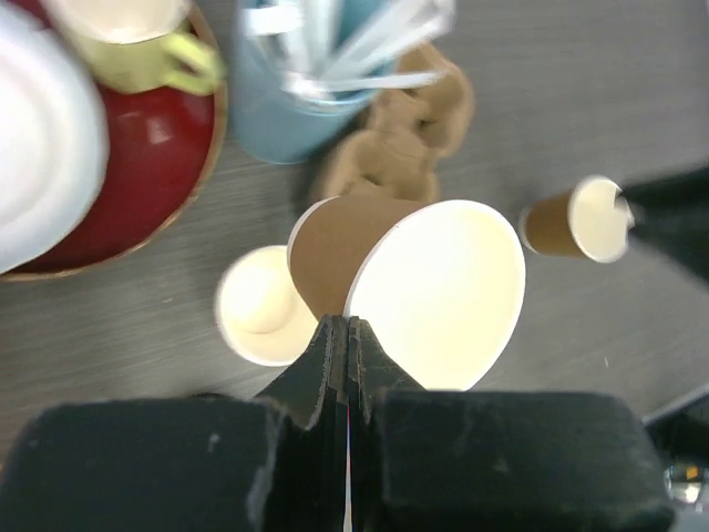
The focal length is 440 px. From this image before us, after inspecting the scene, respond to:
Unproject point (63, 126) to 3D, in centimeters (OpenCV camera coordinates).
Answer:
(-22.2, -10.8, 32.8)

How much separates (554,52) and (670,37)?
234 millimetres

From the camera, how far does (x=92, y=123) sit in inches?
12.99

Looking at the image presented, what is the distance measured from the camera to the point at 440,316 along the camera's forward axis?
0.206 metres

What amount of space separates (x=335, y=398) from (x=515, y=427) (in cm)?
5.1

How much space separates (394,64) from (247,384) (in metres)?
0.304

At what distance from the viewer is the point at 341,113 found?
31.0cm

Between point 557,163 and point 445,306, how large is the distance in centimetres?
43.9

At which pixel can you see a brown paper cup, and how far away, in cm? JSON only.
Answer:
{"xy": [410, 283], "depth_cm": 21.0}

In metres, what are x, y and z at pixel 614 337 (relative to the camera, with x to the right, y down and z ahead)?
(0.349, 0.093, 0.582)

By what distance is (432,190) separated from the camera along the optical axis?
1.338ft

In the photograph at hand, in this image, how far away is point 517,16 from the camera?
1.771 feet

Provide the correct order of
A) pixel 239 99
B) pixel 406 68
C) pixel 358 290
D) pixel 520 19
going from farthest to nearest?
pixel 520 19
pixel 406 68
pixel 239 99
pixel 358 290

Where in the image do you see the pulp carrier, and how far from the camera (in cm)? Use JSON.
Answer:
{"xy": [404, 139], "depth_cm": 39.4}

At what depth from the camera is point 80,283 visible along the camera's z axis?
36.5 centimetres

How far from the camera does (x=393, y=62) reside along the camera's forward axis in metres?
0.309

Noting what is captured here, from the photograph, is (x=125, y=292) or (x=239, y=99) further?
(x=125, y=292)

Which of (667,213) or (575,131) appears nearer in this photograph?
(667,213)

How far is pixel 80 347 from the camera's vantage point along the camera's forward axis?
0.363 m
